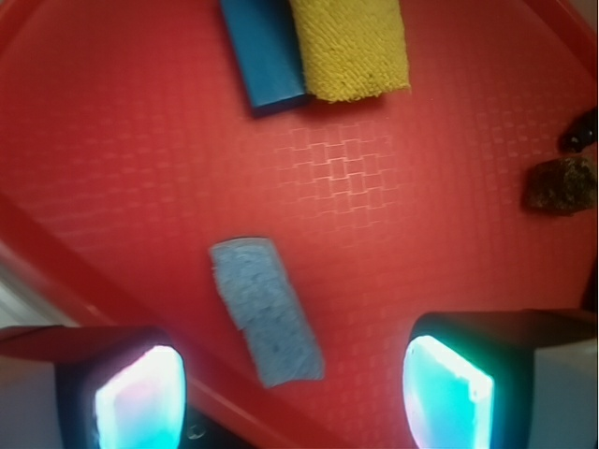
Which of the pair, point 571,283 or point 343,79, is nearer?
point 343,79

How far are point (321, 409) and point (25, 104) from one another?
0.212 meters

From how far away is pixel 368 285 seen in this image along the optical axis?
15.4 cm

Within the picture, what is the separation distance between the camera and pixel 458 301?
0.157 m

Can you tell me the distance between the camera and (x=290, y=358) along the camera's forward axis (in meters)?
0.132

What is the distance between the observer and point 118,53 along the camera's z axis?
14.4 centimetres

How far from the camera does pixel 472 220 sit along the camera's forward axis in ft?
0.514

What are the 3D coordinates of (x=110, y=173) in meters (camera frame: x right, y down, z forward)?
(-0.083, -0.027, 0.145)

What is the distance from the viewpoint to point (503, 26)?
0.157 m

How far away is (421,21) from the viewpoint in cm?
15.4

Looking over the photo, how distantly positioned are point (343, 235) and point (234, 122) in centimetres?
7.7

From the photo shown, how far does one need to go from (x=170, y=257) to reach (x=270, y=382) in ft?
0.241

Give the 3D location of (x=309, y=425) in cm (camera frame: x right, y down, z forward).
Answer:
(1.2, 9.7, 14.8)

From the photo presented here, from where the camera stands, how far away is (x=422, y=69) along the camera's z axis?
15.4 cm

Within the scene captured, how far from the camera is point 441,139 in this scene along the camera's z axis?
155 mm

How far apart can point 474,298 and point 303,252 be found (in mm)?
94

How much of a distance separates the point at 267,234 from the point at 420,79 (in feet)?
0.367

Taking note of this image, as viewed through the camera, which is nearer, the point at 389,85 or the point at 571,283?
the point at 389,85

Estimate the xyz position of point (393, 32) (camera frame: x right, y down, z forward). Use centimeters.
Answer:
(4.4, -7.9, 11.9)

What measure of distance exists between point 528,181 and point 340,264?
0.370 ft
